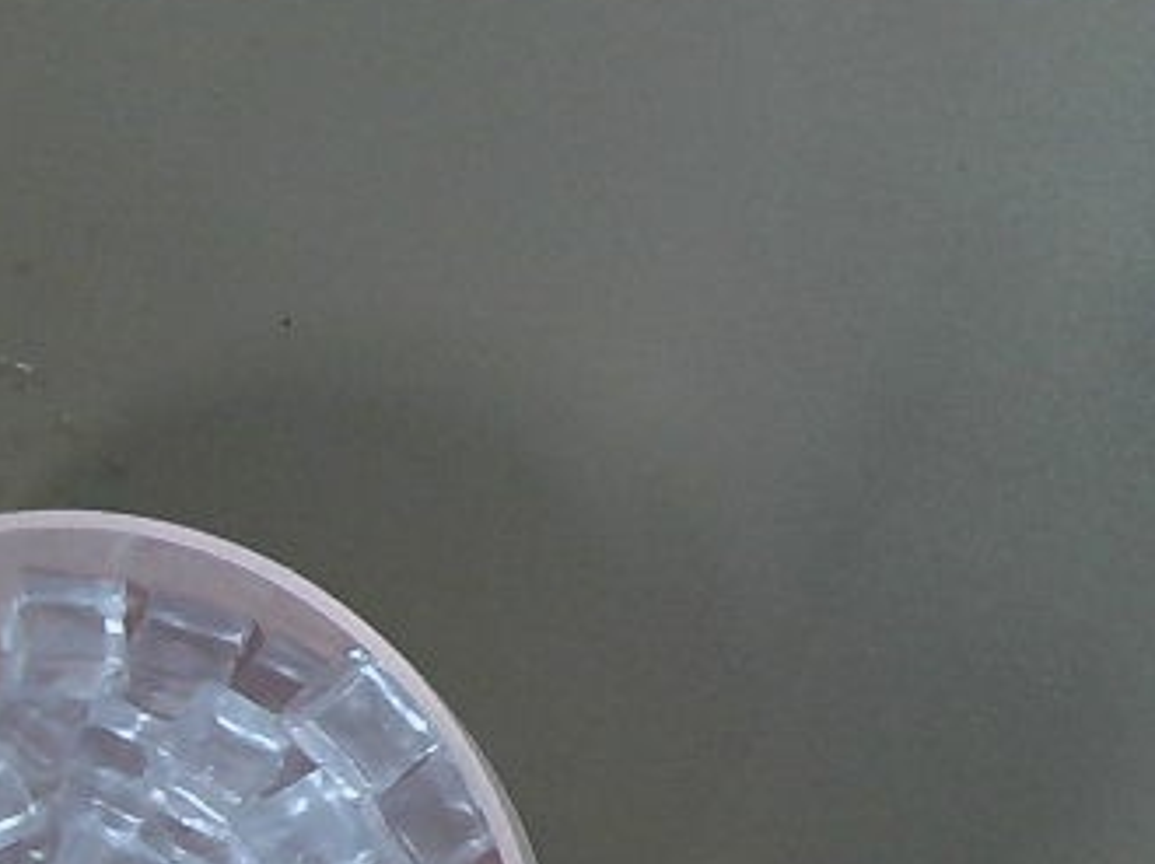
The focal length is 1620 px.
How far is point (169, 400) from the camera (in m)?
0.412
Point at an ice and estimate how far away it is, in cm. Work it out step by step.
Location: (358, 725)
Edges: (320, 680), (402, 776)
Apparent span = √((402 − 320)² + (776 − 680)²) = 126 px
Actual span ≈ 2.5 cm
Depth = focal length × actual span / apparent span = 1620 × 2.5 / 126 = 32.1 cm
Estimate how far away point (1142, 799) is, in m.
0.373
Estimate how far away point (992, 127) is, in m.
0.391
